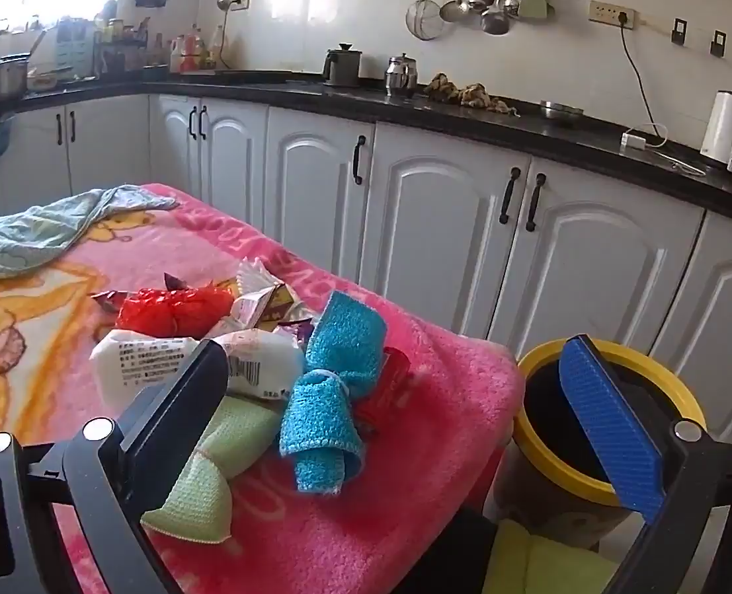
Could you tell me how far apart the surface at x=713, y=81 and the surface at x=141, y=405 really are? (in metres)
~1.478 m
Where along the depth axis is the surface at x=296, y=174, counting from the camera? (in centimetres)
~115.1 cm
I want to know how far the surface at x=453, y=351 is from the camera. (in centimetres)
~41.3 cm
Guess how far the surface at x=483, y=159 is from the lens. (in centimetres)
~82.0 cm
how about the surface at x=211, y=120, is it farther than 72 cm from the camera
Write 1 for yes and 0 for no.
1
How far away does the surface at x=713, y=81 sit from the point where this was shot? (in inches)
~30.6 in
